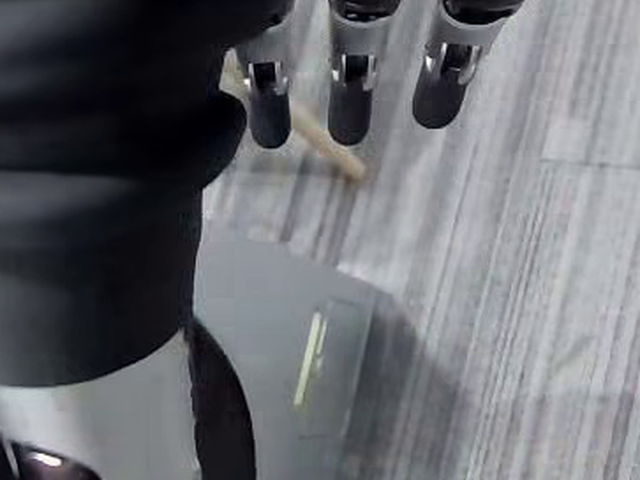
Looking at this photo, what's the depth of the spot at (x=438, y=392), in mm?
=> 625 mm
Which lies at a shorter distance from the camera: the spot at (x=483, y=272) or the spot at (x=57, y=406)?
=> the spot at (x=57, y=406)
Depth of the spot at (x=505, y=219) from the viewer, in mm?
=> 635 mm
What's the spatial distance between the spot at (x=101, y=438) and the spot at (x=438, y=392), in mm?
=> 602 mm
If I'm looking through this camera, how far away is the spot at (x=499, y=223), in mm?
=> 638 mm
Let me know the depth of the spot at (x=101, y=438). Give it in mm.
=> 64 mm
How far is the spot at (x=505, y=219) away from the spot at (x=499, y=223), in mm?
=> 7 mm
Distance, the spot at (x=57, y=406) to the spot at (x=166, y=339), in mm?
=> 15 mm
